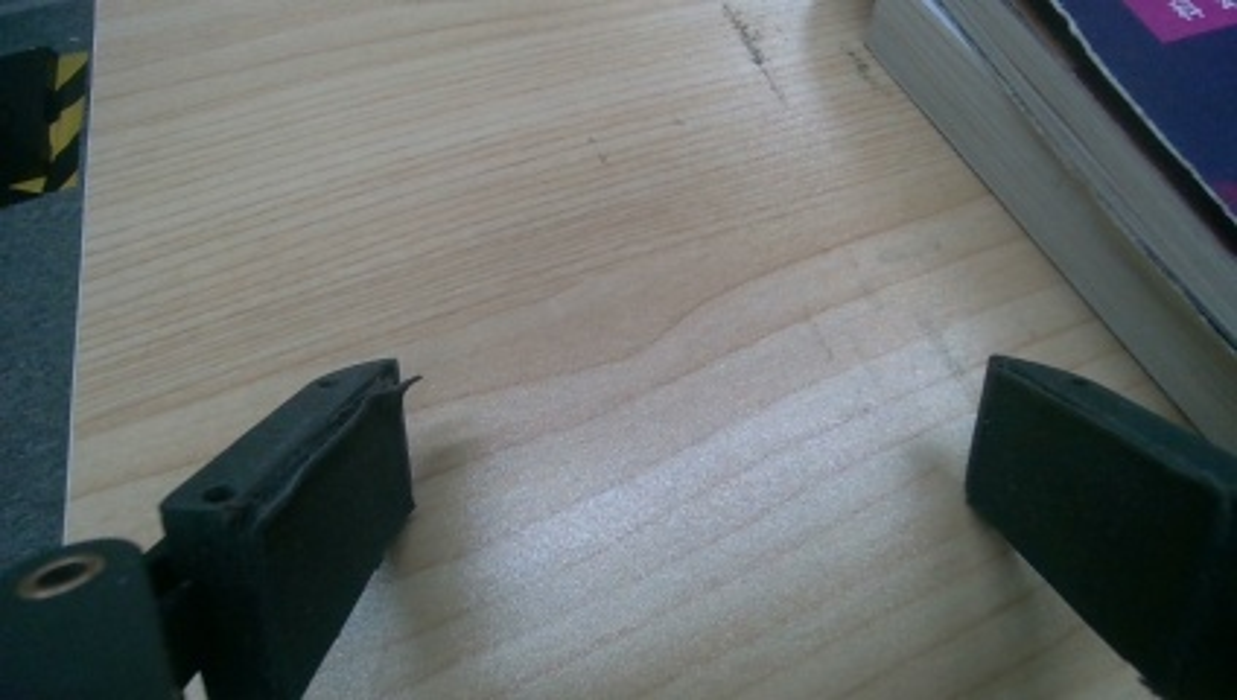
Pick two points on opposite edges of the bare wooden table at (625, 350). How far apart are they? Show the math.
Actual size ≈ 18.8 cm
Edges: (80, 350), (1124, 350)
Apparent size = 1124 − 80 = 1044 px
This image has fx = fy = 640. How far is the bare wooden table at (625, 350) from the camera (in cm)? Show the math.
Depth = focal length × actual size / apparent size = 640 × 18.8 / 1044 = 11.5 cm
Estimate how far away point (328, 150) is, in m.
0.137
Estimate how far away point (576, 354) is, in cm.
11.3
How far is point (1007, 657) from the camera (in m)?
0.088
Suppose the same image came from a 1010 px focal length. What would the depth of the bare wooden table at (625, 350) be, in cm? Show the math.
Depth = focal length × actual size / apparent size = 1010 × 18.8 / 1044 = 18.2 cm
